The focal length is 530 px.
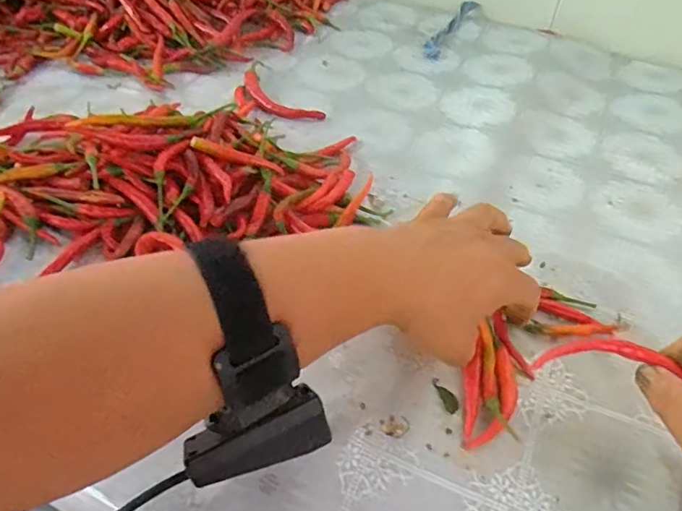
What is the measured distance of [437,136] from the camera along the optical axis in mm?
509

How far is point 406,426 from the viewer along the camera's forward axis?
0.310 metres

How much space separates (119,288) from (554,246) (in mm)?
335

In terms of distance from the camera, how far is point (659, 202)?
45.8cm

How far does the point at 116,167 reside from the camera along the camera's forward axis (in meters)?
0.405

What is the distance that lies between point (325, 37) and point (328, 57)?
0.051 meters

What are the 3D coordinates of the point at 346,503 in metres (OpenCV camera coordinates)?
(0.003, 0.131, 0.275)

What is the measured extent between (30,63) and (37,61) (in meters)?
0.011

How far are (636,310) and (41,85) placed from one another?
59.2 cm

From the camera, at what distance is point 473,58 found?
618 mm

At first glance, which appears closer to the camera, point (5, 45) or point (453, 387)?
point (453, 387)

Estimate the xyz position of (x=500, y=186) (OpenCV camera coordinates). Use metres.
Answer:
(0.142, -0.061, 0.468)

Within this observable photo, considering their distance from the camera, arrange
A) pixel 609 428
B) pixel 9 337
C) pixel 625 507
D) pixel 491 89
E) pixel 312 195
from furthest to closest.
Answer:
pixel 491 89 → pixel 312 195 → pixel 609 428 → pixel 625 507 → pixel 9 337

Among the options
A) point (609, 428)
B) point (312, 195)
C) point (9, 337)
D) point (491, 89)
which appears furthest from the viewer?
point (491, 89)

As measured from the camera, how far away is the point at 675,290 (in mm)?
392

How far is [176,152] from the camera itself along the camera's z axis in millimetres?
411

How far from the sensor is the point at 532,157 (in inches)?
19.52

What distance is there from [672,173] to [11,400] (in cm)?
53.5

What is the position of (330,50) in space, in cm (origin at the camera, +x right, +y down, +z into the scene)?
(-1.2, -24.0, 63.0)

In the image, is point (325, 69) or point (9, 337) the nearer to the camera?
point (9, 337)

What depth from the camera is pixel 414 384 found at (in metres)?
0.330

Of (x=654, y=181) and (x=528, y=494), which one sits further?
(x=654, y=181)

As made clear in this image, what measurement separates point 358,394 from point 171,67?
1.433ft
